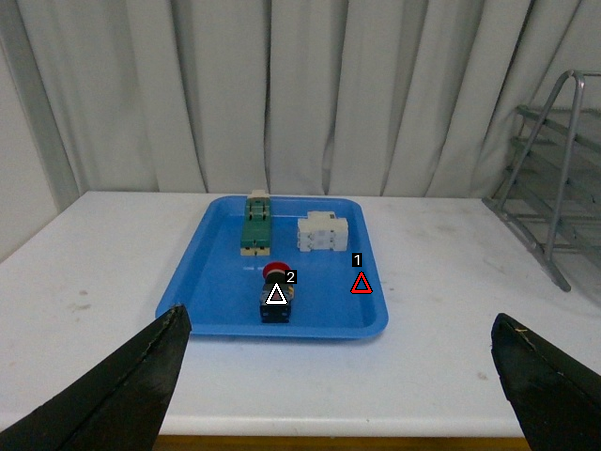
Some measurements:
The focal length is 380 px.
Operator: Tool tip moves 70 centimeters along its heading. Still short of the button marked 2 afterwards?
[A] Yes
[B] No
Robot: B
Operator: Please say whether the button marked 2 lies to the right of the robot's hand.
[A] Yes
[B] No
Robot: B
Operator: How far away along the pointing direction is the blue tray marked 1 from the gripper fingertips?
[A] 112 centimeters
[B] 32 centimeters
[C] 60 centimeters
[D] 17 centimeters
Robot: B
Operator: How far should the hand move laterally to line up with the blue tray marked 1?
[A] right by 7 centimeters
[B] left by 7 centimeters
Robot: A
